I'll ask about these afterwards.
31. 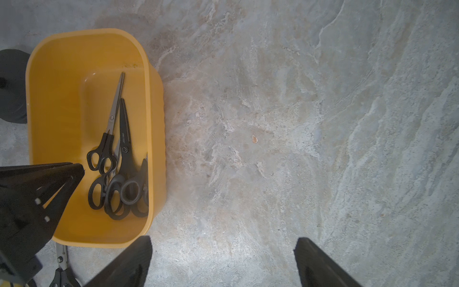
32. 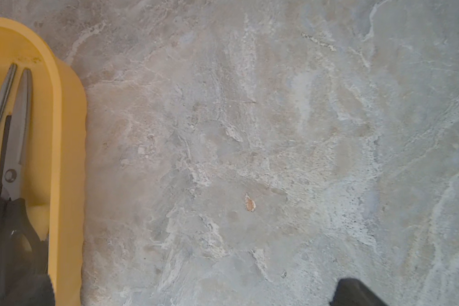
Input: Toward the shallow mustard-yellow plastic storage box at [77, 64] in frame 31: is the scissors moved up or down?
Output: up
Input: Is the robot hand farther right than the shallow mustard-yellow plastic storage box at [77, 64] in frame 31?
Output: yes
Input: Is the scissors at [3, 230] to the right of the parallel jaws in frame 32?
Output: no
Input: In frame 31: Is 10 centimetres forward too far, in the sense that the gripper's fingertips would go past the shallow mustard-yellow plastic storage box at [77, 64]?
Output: no
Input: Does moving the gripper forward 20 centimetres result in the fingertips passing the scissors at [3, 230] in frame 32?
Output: yes
